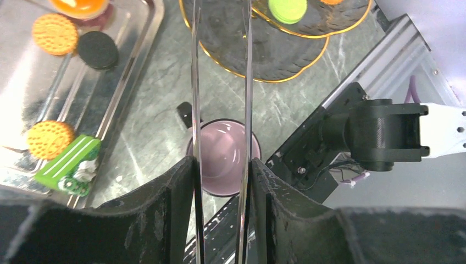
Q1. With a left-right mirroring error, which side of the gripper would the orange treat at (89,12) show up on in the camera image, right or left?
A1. right

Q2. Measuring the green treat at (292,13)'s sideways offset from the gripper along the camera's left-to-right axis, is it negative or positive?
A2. positive

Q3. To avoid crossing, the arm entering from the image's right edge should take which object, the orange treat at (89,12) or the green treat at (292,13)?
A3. the green treat

